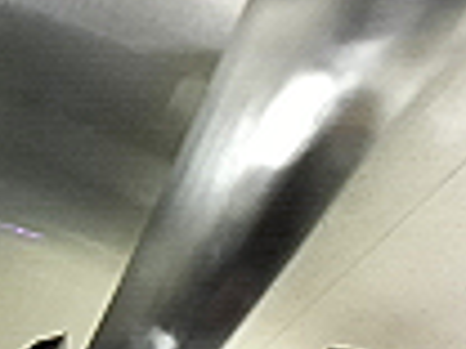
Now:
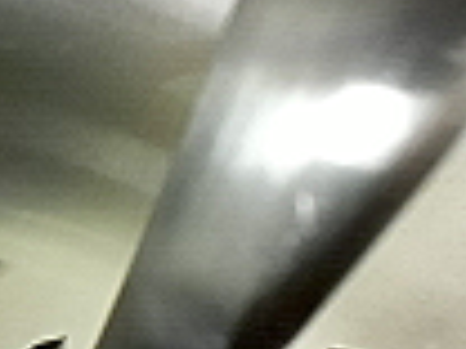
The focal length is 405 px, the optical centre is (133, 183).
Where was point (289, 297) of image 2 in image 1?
on the gripper
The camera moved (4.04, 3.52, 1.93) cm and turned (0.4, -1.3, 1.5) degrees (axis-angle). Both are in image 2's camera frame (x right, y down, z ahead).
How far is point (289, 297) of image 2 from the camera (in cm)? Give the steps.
Same point in image 1: it moves with the camera, so can't triangulate
Estimated depth ≈ 7.3 cm
